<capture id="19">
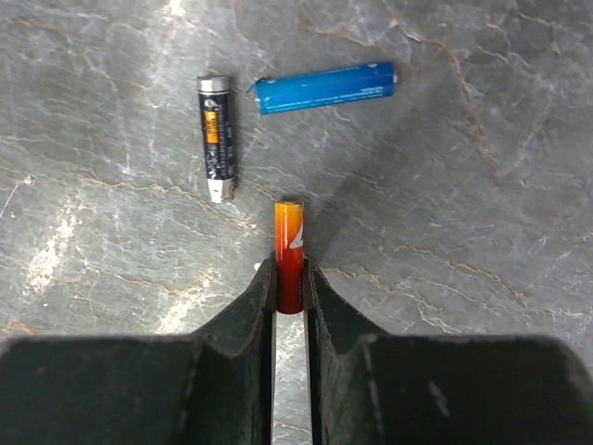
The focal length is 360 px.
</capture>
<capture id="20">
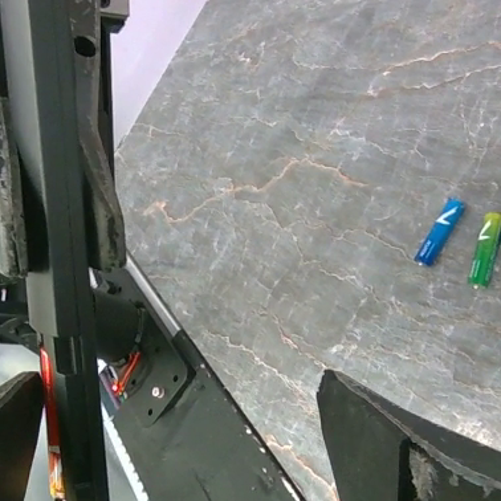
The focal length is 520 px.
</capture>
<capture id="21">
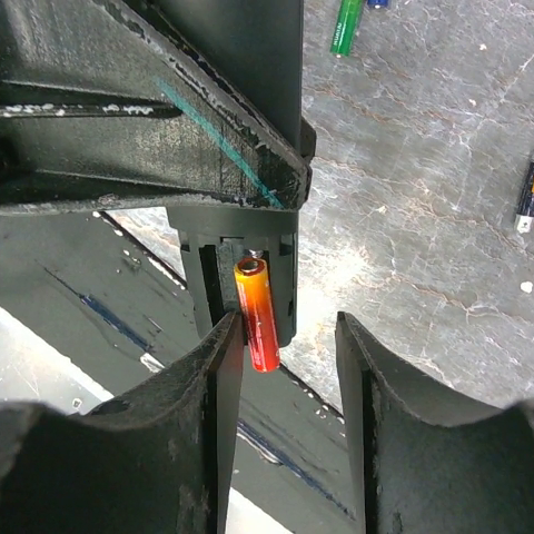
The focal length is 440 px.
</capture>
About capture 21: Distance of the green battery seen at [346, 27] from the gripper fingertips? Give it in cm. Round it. approximately 16 centimeters
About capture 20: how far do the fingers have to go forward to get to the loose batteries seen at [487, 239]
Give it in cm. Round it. approximately 13 centimeters
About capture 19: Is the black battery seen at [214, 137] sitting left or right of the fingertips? left
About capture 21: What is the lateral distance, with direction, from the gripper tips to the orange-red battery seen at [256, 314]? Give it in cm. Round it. left 1 centimeter
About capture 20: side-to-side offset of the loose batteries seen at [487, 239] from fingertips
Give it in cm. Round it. right 17 centimeters
